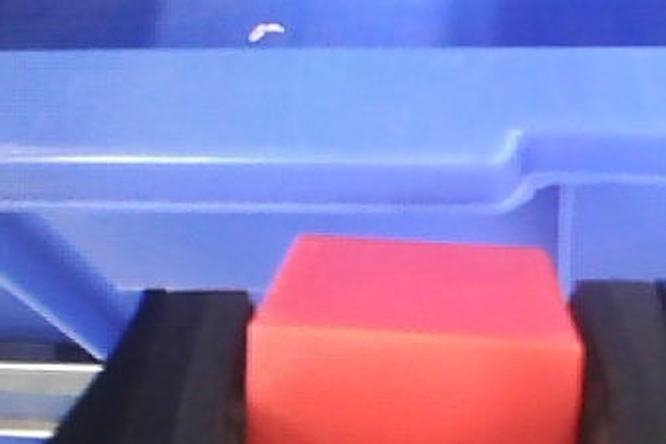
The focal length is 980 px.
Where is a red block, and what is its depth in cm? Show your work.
Position in the image: (410, 407)
Opposite edges: (247, 416), (579, 419)
Span in pixels = √((579 − 247)² + (419 − 416)²) = 332 px
Real span ≈ 3.3 cm
Depth = focal length × real span / span in pixels = 980 × 3.3 / 332 = 9.7 cm
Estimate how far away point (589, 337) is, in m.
0.101
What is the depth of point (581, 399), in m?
0.099
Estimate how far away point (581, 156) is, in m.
0.158
